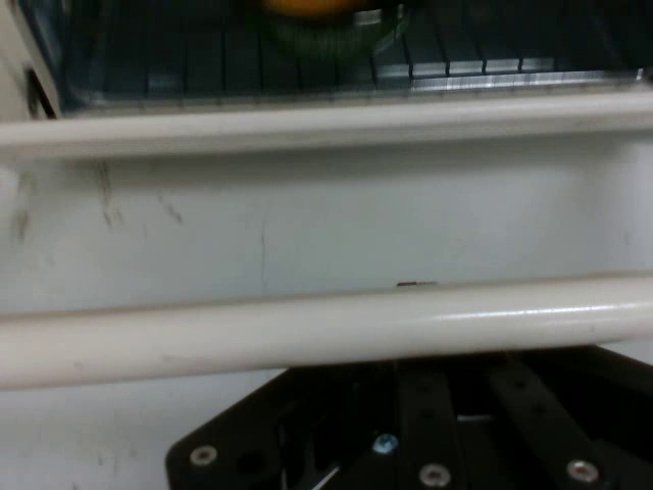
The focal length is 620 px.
Please tell me the depth of the spot at pixel 418,199 as seen from the camera. 39.3 centimeters
How much distance separates the camera from the spot at pixel 452,245? 37.7 centimeters
Determine whether the spot at pixel 157,164 is positioned farther from the camera than the spot at pixel 609,100. Yes or no? yes
